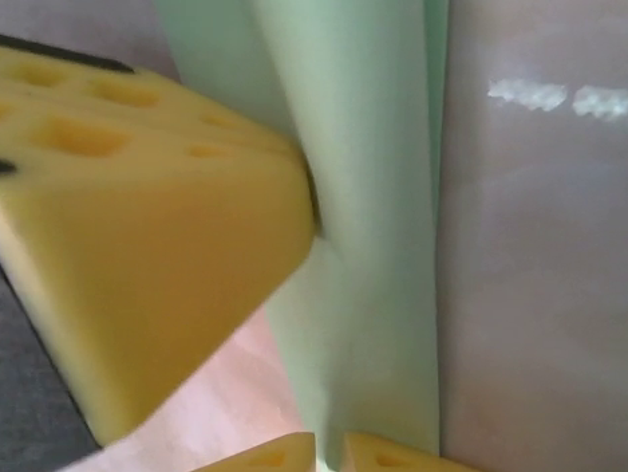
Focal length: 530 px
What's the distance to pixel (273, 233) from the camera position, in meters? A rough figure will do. That's 0.07 m.
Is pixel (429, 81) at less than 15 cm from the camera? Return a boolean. true
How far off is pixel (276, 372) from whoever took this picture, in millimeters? I'd estimate 99 mm.
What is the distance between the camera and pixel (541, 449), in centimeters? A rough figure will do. Around 7 cm.
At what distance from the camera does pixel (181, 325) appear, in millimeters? Somewhere near 62 mm.
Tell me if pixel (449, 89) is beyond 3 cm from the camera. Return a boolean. true
